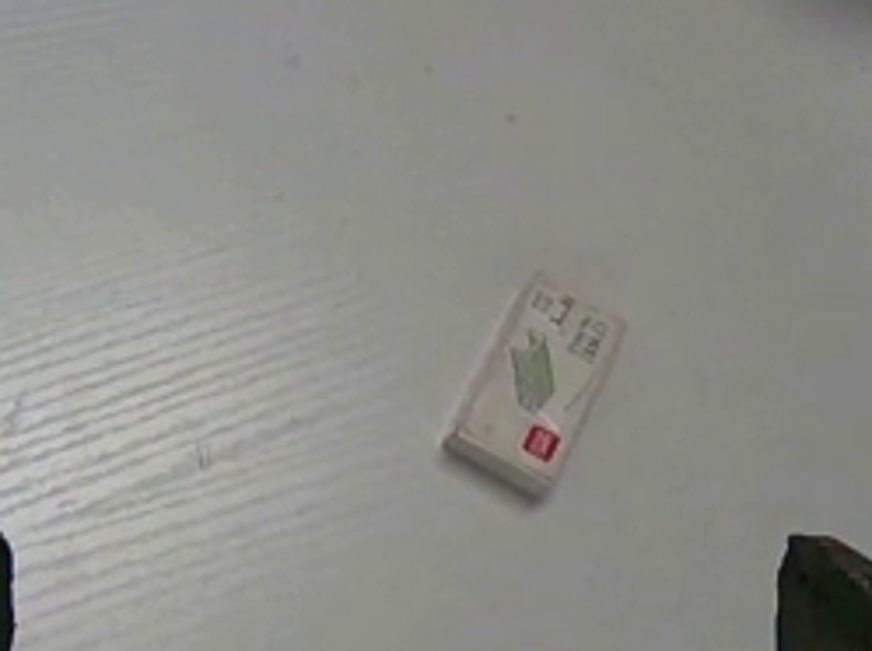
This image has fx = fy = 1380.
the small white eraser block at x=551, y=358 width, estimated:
29 mm
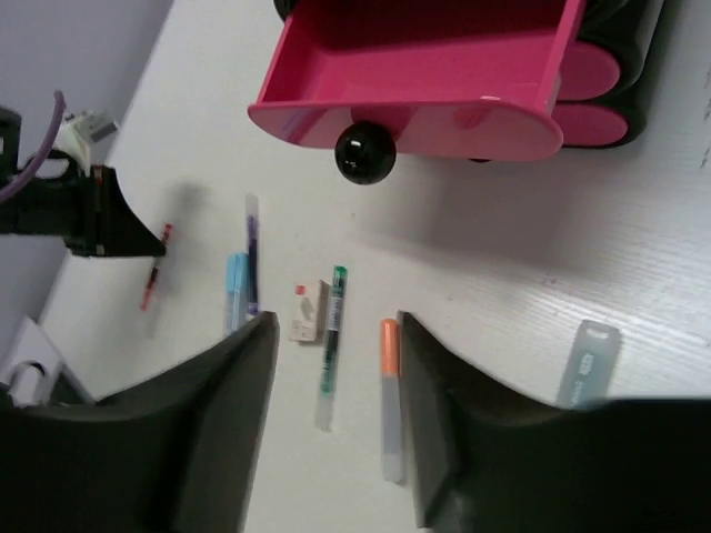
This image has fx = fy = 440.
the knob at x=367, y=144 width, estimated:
30 mm
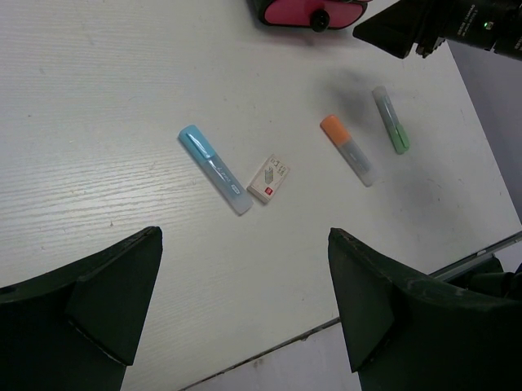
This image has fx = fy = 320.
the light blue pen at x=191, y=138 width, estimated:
23 mm
